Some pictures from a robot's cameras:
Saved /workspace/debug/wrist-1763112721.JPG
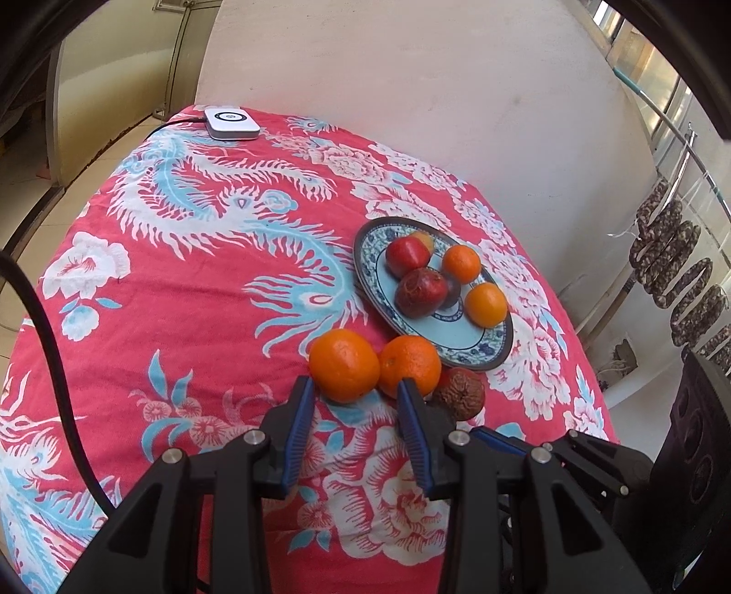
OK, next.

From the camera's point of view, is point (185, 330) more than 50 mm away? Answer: yes
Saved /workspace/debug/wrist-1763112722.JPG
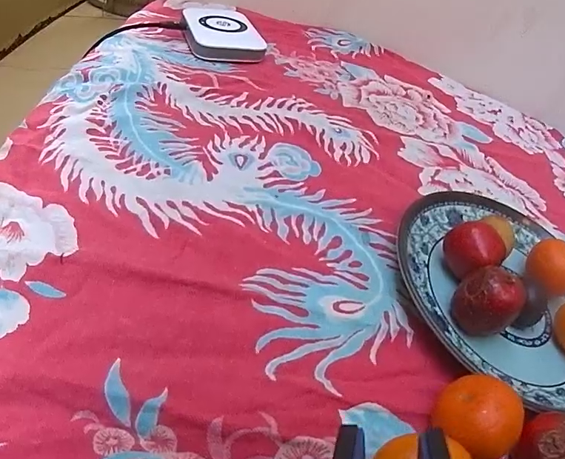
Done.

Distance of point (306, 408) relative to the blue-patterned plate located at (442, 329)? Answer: 73 mm
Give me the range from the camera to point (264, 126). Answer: 279 mm
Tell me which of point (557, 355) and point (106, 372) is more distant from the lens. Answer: point (557, 355)
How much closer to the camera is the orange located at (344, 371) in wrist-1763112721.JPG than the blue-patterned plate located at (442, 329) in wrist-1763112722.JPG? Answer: 67 mm
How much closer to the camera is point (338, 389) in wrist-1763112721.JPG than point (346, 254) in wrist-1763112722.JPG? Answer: 98 mm
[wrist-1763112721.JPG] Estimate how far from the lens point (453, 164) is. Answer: 466 mm
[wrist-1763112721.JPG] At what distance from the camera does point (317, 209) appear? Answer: 221 mm
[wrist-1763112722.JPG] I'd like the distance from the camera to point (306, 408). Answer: 149 mm
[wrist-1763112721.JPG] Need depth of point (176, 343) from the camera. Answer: 115 mm
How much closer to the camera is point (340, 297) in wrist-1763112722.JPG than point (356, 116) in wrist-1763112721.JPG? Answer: 179 mm
